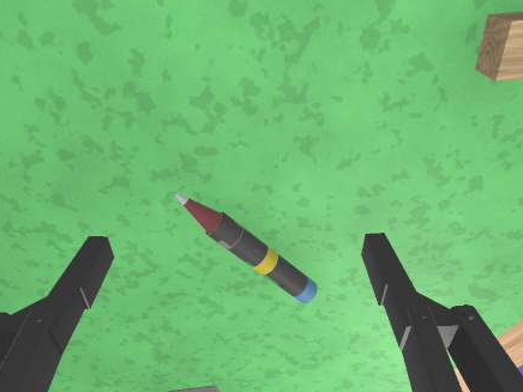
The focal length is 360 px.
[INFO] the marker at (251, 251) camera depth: 19.5 cm
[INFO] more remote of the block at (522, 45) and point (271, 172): point (271, 172)
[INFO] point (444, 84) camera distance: 15.9 cm
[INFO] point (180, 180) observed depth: 18.7 cm
